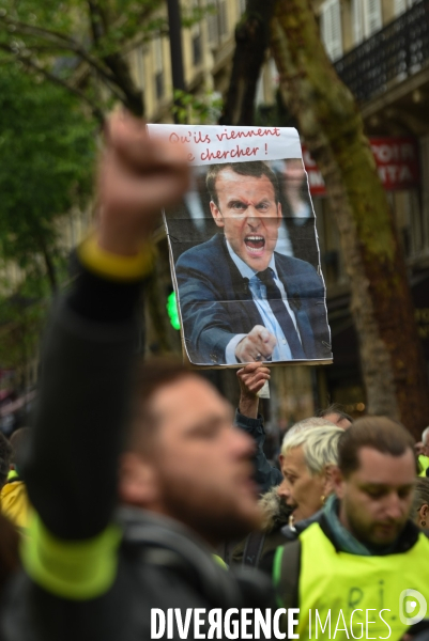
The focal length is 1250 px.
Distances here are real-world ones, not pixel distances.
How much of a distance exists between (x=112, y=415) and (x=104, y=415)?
0.04ft

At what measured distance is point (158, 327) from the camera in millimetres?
20219

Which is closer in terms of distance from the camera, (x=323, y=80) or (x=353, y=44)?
(x=323, y=80)

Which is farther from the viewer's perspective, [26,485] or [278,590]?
[278,590]

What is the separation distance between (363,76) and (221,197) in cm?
1802

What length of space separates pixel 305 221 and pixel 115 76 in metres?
12.5

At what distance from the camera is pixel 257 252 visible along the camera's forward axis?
5.95 meters

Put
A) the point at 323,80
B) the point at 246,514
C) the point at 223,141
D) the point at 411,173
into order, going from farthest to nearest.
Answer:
the point at 411,173, the point at 323,80, the point at 223,141, the point at 246,514

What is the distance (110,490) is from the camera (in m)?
1.67

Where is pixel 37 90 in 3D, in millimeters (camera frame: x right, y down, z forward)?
(-3564, -4655, 25188)

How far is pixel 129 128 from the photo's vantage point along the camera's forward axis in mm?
1629

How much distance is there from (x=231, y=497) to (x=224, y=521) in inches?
1.7

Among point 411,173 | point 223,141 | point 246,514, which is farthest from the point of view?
point 411,173

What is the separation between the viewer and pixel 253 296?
230 inches

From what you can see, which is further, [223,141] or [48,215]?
[48,215]

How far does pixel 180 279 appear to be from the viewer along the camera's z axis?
18.7 ft

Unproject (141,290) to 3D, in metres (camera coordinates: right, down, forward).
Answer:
(-0.10, -0.04, 1.65)

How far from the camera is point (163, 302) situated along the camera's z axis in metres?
21.0

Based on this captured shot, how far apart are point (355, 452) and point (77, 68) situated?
42.7 meters

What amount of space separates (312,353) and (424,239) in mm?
17086

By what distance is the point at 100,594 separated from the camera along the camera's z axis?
170cm

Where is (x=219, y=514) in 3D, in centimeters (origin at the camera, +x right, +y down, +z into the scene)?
(1, 34, 216)

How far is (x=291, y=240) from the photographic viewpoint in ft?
19.7
